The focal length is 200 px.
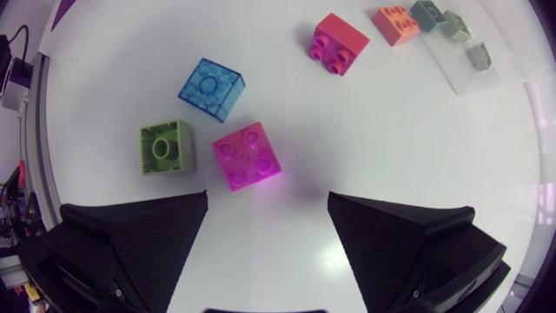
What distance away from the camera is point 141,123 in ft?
0.437

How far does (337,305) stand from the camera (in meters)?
0.115

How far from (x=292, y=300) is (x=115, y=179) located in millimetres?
175

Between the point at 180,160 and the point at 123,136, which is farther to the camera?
the point at 123,136

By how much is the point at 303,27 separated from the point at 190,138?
0.121 metres

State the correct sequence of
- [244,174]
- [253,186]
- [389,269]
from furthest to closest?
[253,186] > [244,174] > [389,269]

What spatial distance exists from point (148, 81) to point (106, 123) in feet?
0.195

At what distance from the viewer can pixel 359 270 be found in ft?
0.220

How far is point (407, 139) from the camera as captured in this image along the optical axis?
0.126 metres

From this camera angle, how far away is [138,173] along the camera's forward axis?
0.425 ft

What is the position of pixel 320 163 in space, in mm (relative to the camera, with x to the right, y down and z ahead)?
(33, 11, 126)

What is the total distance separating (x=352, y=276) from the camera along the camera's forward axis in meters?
0.117

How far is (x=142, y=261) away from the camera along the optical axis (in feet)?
0.149

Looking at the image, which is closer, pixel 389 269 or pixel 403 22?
pixel 389 269

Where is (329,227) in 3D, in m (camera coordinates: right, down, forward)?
(0.040, 0.055, 0.122)

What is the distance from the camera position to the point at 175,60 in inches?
5.39

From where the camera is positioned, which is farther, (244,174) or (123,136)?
(123,136)

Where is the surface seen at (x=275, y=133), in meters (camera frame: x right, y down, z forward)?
(0.004, -0.009, 0.129)

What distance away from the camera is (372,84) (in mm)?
130

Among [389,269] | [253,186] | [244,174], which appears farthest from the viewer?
[253,186]

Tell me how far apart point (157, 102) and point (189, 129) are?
42 mm

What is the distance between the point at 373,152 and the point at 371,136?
12 mm

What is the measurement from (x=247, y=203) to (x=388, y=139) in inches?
4.35
